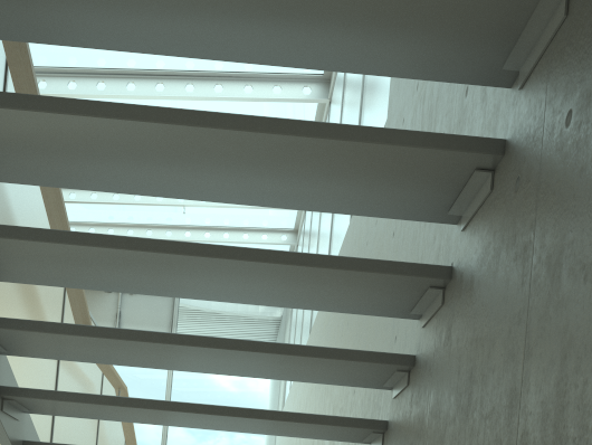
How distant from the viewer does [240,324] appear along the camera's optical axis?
55.2 ft

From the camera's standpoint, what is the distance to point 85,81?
10.6 meters

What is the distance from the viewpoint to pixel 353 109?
757cm

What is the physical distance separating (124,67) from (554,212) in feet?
29.4

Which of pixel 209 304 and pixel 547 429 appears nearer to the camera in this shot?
pixel 547 429

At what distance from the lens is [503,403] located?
207 centimetres

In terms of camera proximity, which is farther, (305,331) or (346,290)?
(305,331)

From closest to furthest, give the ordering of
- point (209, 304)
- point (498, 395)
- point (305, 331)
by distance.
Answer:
point (498, 395) → point (305, 331) → point (209, 304)

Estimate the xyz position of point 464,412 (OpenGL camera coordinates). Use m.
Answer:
(0.43, -0.46, -2.42)

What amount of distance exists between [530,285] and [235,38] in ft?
2.86

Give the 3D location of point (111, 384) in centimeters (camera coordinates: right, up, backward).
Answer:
(-121, -101, -620)

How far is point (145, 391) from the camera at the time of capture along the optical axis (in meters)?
16.3

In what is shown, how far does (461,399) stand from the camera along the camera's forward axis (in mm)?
2463

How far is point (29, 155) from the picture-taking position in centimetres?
264

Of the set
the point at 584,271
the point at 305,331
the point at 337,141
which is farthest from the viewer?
the point at 305,331

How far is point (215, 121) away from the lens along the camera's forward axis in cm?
241

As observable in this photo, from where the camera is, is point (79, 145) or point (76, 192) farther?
point (76, 192)

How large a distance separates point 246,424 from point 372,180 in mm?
1521

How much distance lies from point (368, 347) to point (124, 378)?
12414 millimetres

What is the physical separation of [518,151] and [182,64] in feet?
27.5

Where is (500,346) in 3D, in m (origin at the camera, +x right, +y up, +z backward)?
(0.46, -0.27, -2.17)

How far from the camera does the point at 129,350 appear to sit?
11.0ft

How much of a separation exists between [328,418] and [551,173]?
6.12 ft
